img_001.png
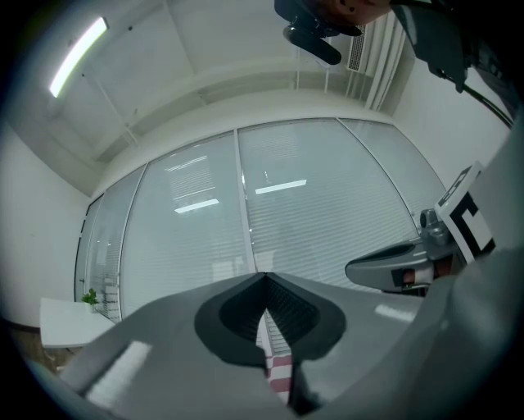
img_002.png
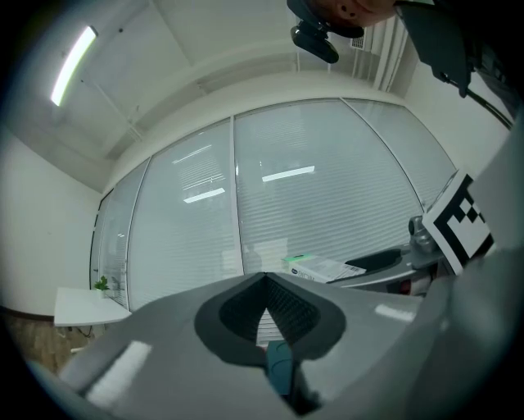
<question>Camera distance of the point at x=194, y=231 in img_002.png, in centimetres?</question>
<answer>61.1 centimetres</answer>
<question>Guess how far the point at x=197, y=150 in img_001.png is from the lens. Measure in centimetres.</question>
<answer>95.1 centimetres</answer>
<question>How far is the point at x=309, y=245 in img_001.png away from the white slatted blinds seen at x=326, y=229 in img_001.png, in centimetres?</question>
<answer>12.0 centimetres</answer>
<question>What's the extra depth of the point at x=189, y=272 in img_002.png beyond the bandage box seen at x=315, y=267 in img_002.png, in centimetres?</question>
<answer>36.1 centimetres</answer>
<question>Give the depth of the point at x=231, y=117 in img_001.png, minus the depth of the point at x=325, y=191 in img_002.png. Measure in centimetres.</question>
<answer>56.0 centimetres</answer>
